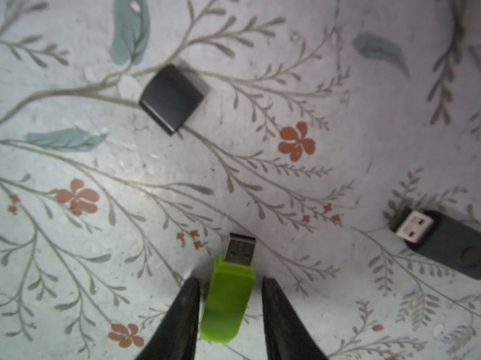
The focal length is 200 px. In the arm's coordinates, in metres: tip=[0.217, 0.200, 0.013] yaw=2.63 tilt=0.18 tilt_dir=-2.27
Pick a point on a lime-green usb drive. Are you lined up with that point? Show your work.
Lime-green usb drive: pixel (227, 299)
Going straight down, the gripper lands at: (232, 291)
Error right in the image ≈ -0.003 m
Error up in the image ≈ 0.001 m
Image right, in the arm's axes = (cos(yaw), sin(yaw)) = (cos(2.63), sin(2.63)) = (-0.872, 0.490)
Image up, in the arm's axes = (-sin(yaw), cos(yaw)) = (-0.490, -0.872)
Move = error right * image right + error up * image up = -0.003 * (-0.872, 0.490) + 0.001 * (-0.490, -0.872) = (0.002, -0.002) m
Goal = tip + move = (0.217, 0.200) + (0.002, -0.002) = (0.219, 0.198) m
Distance to move = sqrt(0.002^2 + (-0.002)^2) = 0.003 m
Lined up (within 0.02 m)? 0.003 < 0.02, so yes
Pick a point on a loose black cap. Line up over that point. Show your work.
Loose black cap: pixel (171, 98)
Going straight down, the gripper lands at: (232, 291)
Error right in the image ≈ -0.021 m
Error up in the image ≈ 0.079 m
Image right, in the arm's axes = (cos(yaw), sin(yaw)) = (cos(2.63), sin(2.63)) = (-0.872, 0.490)
Image up, in the arm's axes = (-sin(yaw), cos(yaw)) = (-0.490, -0.872)
Move = error right * image right + error up * image up = -0.021 * (-0.872, 0.490) + 0.079 * (-0.490, -0.872) = (-0.020, -0.079) m
Goal = tip + move = (0.217, 0.200) + (-0.020, -0.079) = (0.197, 0.121) m
Distance to move = sqrt((-0.020)^2 + (-0.079)^2) = 0.081 m
Lined up before moving (within 0.02 m)? 0.081 >= 0.02, so no
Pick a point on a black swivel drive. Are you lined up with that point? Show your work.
Black swivel drive: pixel (450, 242)
Going straight down, the gripper lands at: (232, 291)
Error right in the image ≈ 0.093 m
Error up in the image ≈ 0.026 m
Image right, in the arm's axes = (cos(yaw), sin(yaw)) = (cos(2.63), sin(2.63)) = (-0.872, 0.490)
Image up, in the arm's axes = (-sin(yaw), cos(yaw)) = (-0.490, -0.872)
Move = error right * image right + error up * image up = 0.093 * (-0.872, 0.490) + 0.026 * (-0.490, -0.872) = (-0.094, 0.023) m
Goal = tip + move = (0.217, 0.200) + (-0.094, 0.023) = (0.123, 0.223) m
Distance to move = sqrt((-0.094)^2 + 0.023^2) = 0.097 m
Lined up (within 0.02 m)? 0.097 >= 0.02, so no
